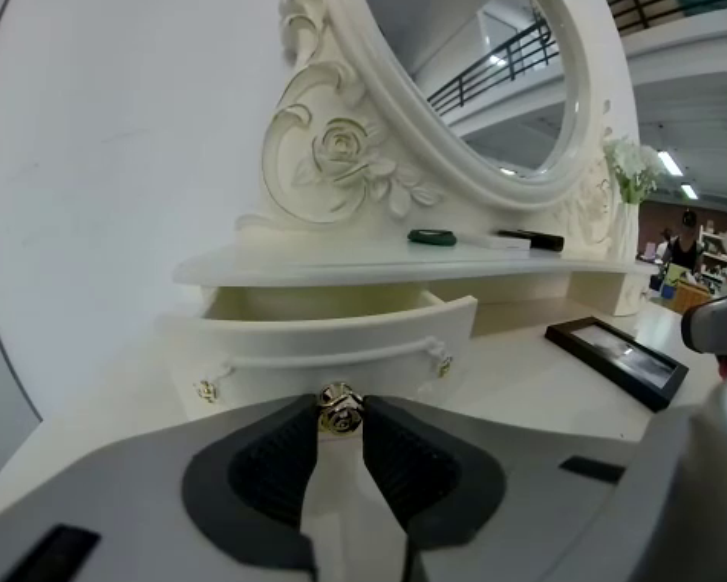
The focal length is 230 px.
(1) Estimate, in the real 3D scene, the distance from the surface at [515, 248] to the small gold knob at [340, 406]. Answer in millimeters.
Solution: They're about 256 mm apart.
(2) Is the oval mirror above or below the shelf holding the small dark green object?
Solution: Above
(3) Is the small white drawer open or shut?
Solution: The drawer is partly open.
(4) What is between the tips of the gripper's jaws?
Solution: a shiny gold knob
